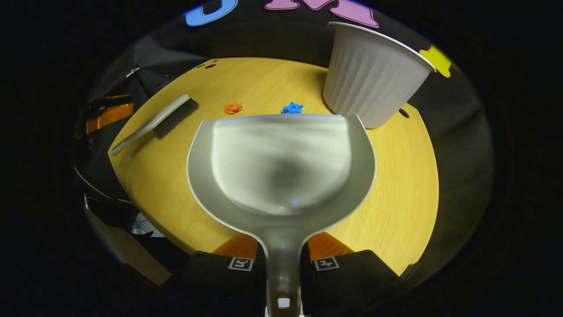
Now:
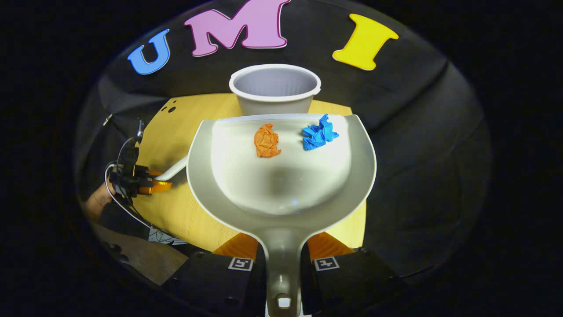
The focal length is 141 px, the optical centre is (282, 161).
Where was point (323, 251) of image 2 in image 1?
on the gripper
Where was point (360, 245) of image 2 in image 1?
[419, 240]
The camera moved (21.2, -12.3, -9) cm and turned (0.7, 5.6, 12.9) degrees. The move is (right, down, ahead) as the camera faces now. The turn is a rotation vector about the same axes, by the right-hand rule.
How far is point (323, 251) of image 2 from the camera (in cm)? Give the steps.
Match in image 1: it moves with the camera, so can't triangulate
Depth ≈ 8.1 cm
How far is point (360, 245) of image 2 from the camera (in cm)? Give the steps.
Match in image 1: (419, 240)
Lens distortion: too large to triangulate
Depth ≈ 33.0 cm
